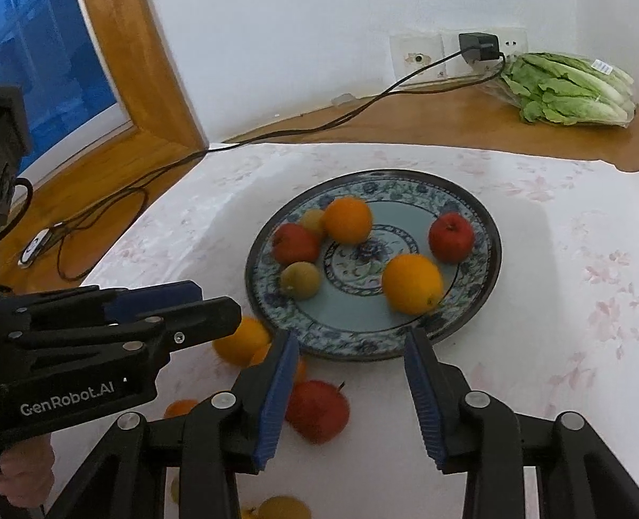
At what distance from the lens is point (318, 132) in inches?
16.75

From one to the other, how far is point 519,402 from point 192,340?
0.531 feet

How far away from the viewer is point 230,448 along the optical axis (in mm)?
66

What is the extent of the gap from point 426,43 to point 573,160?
0.31m

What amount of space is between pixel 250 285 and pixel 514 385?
6.86 inches

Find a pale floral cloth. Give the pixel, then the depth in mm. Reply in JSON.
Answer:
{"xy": [617, 321], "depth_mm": 134}

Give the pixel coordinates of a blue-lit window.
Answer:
(7, 51)

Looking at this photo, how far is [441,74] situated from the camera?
45.6cm

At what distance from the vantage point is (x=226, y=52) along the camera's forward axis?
40.6 cm

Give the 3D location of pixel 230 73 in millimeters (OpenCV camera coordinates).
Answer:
(-143, -281, 430)

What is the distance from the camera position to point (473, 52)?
380mm

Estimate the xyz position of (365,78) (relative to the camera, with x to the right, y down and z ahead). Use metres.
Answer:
(0.068, -0.290, 0.464)

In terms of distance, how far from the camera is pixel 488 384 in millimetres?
148

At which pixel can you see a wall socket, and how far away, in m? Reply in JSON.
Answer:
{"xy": [450, 69], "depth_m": 0.451}

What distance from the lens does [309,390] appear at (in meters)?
0.15

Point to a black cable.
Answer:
(299, 131)

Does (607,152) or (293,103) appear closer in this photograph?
(607,152)

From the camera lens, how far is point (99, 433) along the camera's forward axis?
179 mm

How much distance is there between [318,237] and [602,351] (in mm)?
203

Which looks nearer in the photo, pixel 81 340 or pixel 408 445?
pixel 81 340

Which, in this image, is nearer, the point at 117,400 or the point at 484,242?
the point at 117,400
